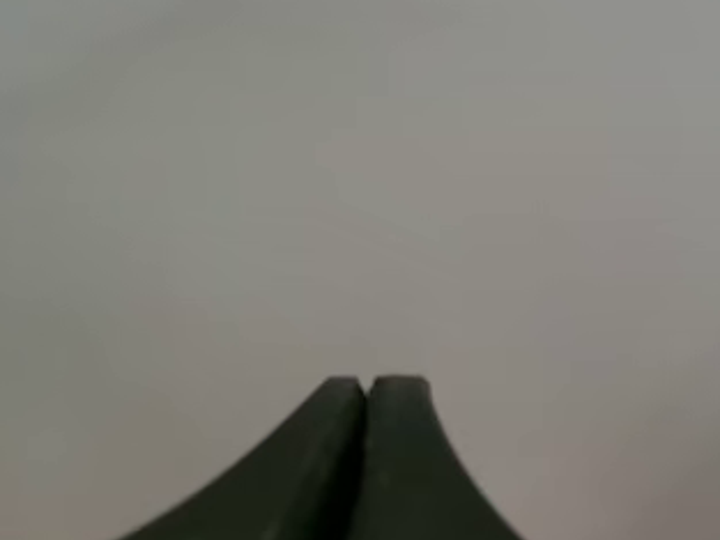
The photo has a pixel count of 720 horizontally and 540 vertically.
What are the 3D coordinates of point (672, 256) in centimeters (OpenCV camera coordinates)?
(12.4, -0.5, 34.4)

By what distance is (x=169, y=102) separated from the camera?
0.960ft

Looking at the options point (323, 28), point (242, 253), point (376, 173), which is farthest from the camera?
point (242, 253)

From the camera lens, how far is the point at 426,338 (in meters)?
0.38

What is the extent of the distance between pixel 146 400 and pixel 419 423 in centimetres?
31.4

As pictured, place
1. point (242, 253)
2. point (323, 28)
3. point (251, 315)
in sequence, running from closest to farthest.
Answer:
point (323, 28)
point (242, 253)
point (251, 315)

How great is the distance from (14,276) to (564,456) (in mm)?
259

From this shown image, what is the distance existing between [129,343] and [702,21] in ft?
0.82

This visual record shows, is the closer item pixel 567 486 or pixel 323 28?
pixel 323 28

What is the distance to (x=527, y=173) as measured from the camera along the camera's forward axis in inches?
12.36

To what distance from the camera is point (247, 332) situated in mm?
371

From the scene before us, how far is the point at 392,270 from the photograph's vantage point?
347 mm

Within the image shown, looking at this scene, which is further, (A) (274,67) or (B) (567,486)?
(B) (567,486)

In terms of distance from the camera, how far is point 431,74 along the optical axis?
0.935 feet

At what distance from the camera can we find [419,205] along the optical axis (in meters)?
0.32

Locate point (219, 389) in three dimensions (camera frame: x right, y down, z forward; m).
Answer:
(-0.058, 0.050, 0.397)

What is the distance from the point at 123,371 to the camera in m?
0.39

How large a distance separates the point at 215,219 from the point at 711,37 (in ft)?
0.60

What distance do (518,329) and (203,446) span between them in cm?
15.6

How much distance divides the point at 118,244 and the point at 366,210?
0.298ft

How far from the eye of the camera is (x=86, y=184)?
0.32m

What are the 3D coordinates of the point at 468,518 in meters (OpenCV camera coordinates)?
(0.010, 0.021, 0.080)

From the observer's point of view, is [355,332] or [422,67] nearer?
[422,67]
